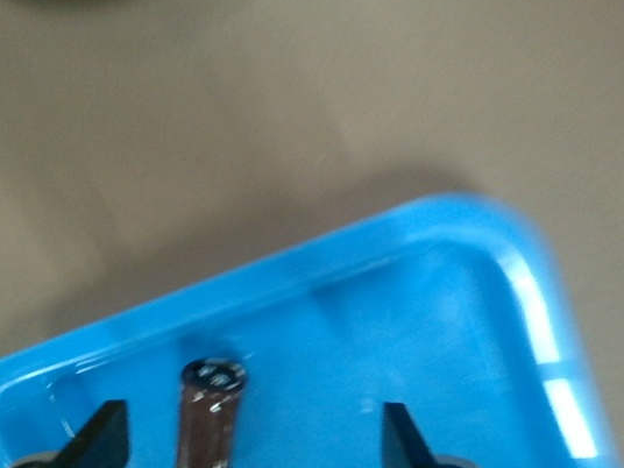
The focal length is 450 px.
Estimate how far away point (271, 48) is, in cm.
17.9
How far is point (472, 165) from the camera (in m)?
0.176
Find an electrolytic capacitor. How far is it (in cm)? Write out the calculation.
Position in the image: (208, 431)
Endpoints: (179, 430), (233, 435)
Size in pixels = sqrt((233 - 179)^2 + (435 - 430)^2) = 54 px
Real size ≈ 2.4 cm
Depth = focal length * real size / size in pixels = 450 * 2.4 / 54 = 20.0 cm
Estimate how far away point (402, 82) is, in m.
0.174
